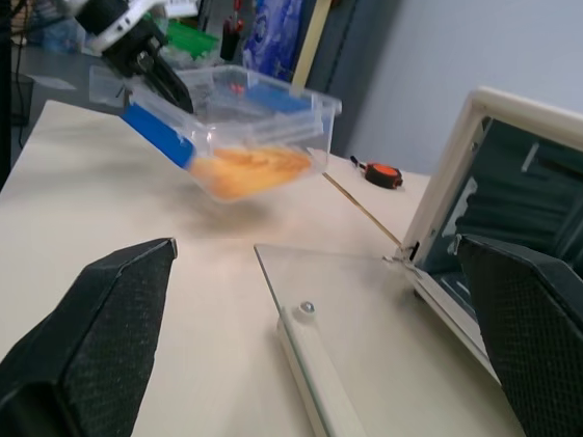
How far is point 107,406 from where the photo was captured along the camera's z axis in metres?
0.066

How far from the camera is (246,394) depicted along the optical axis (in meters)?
0.226

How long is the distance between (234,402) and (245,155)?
209mm

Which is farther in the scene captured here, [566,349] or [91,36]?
[91,36]

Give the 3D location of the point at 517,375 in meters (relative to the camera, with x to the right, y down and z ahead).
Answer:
(0.042, 0.029, 0.075)

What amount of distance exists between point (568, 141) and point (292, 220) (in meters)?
0.274

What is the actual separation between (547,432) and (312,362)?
0.176 metres

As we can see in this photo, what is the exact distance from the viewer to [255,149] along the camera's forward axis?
365mm

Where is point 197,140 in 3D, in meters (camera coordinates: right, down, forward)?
(-0.075, -0.063, 0.333)

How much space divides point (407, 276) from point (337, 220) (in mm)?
171

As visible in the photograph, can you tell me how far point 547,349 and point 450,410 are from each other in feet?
0.711

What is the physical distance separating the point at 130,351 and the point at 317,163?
35.7 centimetres

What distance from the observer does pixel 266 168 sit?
374mm

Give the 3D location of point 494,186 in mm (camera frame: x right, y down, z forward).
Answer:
(171, -27, 340)

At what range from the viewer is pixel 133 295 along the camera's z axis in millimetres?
77

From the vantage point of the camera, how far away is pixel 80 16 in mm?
368

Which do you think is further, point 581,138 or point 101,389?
point 581,138

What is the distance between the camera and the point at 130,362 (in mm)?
74

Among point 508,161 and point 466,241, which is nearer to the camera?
point 466,241

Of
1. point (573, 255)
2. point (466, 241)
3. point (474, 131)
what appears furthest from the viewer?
point (573, 255)

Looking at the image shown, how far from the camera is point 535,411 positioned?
6.9 centimetres

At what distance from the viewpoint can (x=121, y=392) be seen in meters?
0.070

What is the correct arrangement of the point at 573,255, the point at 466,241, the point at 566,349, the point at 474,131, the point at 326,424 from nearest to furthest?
1. the point at 566,349
2. the point at 466,241
3. the point at 326,424
4. the point at 474,131
5. the point at 573,255
